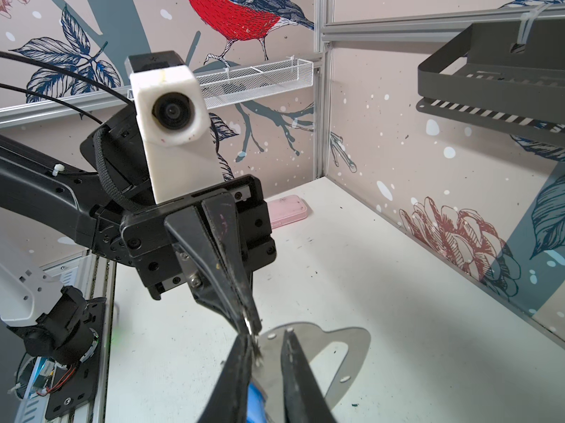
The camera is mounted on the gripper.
For the point at 278,115 and the point at 253,241, which is farther from the camera?
Options: the point at 253,241 | the point at 278,115
Answer:
the point at 278,115
Which is closer to the camera if you compare the point at 433,244 and the point at 475,334?
Options: the point at 433,244 | the point at 475,334
Answer:
the point at 475,334
Tell me how far into the scene the point at 58,133 sits, measured from the camera.
Options: 29.5 inches | 20.0 inches | 9.3 inches | 13.6 inches
Answer:
20.0 inches
closer one? the point at 267,52 / the point at 402,78
Options: the point at 267,52 | the point at 402,78
Answer:
the point at 402,78
